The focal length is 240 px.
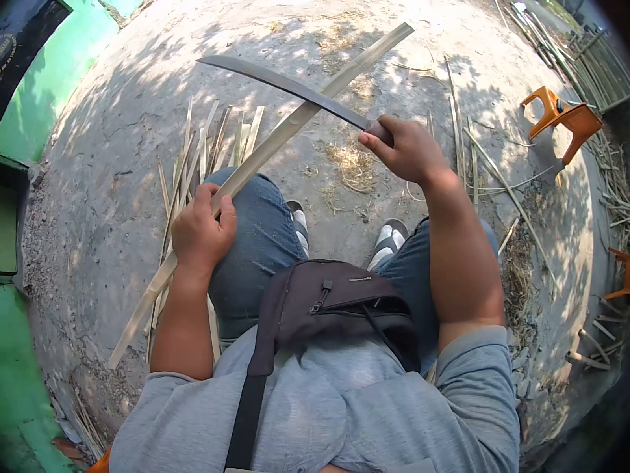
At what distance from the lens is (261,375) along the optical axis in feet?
0.66

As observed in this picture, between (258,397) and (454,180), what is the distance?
35.3 centimetres

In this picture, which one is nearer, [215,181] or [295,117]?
[295,117]

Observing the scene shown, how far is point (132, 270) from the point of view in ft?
2.30

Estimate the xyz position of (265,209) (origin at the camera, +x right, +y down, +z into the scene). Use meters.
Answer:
(-0.078, -0.043, 0.376)

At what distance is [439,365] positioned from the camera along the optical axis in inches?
10.39

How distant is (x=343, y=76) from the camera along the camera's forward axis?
311 millimetres

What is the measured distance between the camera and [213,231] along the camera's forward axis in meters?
0.31

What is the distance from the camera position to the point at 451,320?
0.29 meters

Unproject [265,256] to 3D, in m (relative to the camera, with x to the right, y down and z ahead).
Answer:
(-0.077, 0.031, 0.374)

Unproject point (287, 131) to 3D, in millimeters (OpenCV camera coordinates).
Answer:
(-39, -154, 329)

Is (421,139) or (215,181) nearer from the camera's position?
(421,139)

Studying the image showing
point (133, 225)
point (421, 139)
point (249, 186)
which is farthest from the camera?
point (133, 225)

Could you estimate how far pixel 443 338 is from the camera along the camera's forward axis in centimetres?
29.5

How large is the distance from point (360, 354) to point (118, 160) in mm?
1154

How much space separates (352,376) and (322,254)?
1.670ft

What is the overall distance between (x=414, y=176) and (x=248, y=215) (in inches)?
9.84

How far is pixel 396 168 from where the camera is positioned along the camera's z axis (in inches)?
12.74

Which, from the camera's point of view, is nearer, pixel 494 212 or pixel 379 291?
pixel 379 291

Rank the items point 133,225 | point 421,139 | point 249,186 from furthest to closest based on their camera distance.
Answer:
point 133,225
point 249,186
point 421,139

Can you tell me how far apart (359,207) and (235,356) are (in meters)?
0.59

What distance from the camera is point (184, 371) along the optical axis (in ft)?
0.85

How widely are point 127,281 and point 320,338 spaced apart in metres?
0.81
